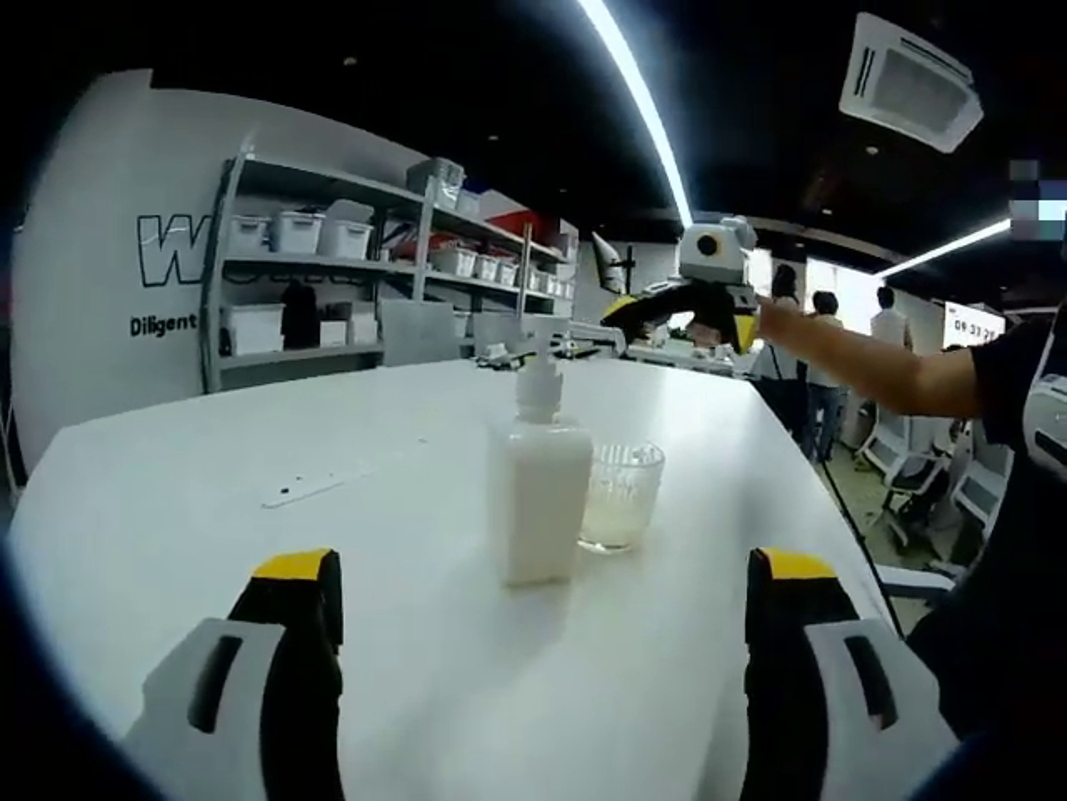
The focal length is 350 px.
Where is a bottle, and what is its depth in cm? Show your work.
Position in the image: (539, 451)
Opposite edges: (490, 460), (591, 460)
Size in the image = 591 - 490 = 101 px
Real size ≈ 6.4 cm
Distance from the camera = focal length × real size / size in the image = 350 × 6.4 / 101 = 22.2 cm
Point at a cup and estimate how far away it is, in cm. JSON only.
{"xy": [627, 471], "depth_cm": 25.7}
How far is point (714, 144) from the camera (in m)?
2.451
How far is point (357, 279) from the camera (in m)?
2.412
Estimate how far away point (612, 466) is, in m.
0.257
